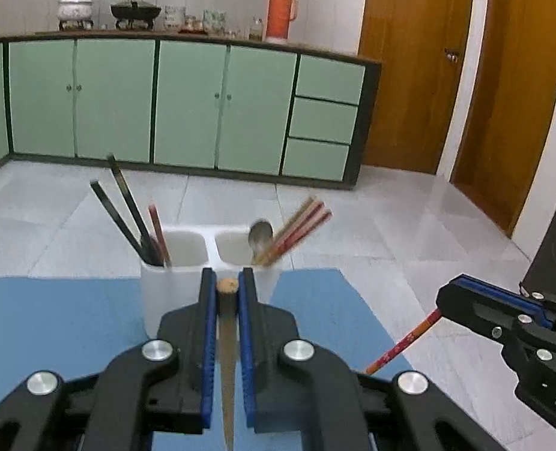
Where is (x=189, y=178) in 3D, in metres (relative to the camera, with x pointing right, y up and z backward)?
(-0.482, 0.256, -1.967)

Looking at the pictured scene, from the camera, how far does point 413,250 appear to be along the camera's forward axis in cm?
169.4

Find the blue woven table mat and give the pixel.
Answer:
(32,338)

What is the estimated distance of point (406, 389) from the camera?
0.068 metres

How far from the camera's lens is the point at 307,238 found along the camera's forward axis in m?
1.633

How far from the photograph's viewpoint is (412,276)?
150.4cm

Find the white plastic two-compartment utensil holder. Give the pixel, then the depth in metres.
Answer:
(164, 284), 0.344 metres

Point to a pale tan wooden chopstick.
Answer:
[227, 374]

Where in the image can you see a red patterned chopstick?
(403, 342)

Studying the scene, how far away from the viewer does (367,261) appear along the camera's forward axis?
1.560 metres

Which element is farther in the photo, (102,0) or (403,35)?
(403,35)

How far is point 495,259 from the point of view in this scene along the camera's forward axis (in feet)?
5.707

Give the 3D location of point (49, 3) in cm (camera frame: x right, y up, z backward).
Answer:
(-149.3, 148.2, -178.2)

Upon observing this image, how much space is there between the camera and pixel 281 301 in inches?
19.75

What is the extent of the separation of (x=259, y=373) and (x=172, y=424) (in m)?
0.022

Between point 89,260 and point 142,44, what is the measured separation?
1.120m

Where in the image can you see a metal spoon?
[260, 236]

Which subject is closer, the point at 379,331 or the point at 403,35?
the point at 379,331

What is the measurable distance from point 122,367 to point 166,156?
78.57 inches

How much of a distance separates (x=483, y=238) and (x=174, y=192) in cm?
175.4

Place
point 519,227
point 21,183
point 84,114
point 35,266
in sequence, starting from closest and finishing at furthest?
point 35,266, point 21,183, point 84,114, point 519,227

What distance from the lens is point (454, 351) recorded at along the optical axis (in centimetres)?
113.9
